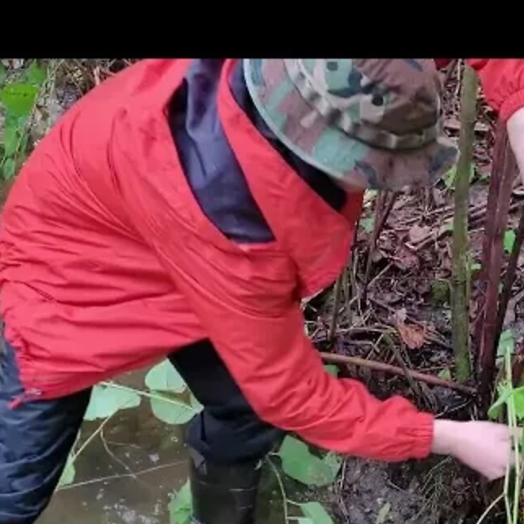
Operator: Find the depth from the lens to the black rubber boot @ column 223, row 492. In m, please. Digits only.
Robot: 2.72
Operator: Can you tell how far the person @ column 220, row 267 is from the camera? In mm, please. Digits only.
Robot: 2102
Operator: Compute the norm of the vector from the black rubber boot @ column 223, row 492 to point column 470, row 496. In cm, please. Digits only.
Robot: 44
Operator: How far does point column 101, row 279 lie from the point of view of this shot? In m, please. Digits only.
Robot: 2.32
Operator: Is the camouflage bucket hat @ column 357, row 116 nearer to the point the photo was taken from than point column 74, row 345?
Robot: Yes.
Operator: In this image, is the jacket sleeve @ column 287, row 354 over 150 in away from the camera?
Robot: No.
